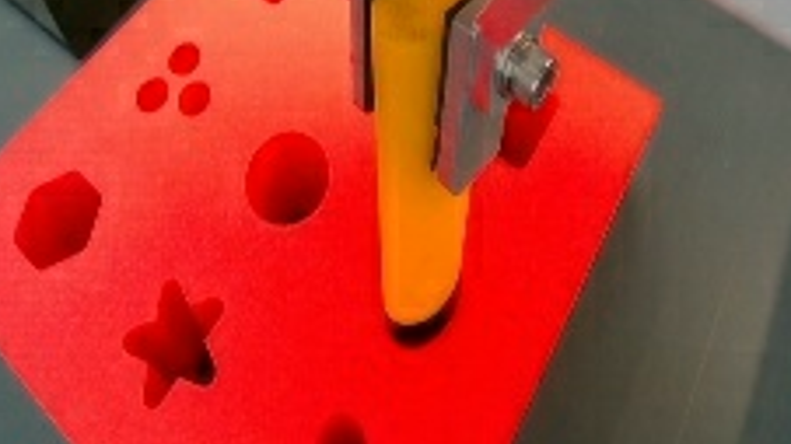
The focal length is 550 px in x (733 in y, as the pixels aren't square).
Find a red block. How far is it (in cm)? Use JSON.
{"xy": [201, 319], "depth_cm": 21.3}
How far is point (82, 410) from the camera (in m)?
0.193
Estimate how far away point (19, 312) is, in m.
0.208
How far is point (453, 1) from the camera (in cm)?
12.9
